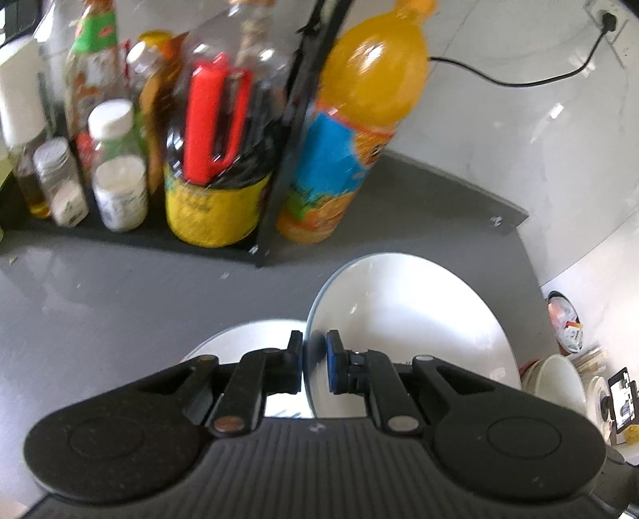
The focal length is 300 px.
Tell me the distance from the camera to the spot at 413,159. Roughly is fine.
Approximately 0.46 m.

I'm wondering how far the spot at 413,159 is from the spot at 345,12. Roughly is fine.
Approximately 0.36 m.

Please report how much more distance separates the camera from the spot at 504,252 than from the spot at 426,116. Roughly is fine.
Approximately 0.13 m.

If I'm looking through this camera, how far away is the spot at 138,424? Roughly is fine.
Approximately 0.05 m.

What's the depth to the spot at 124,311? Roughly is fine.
Approximately 0.24 m.

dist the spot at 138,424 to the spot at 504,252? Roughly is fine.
Approximately 0.63 m.

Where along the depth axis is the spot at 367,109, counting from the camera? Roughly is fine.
Approximately 0.20 m.

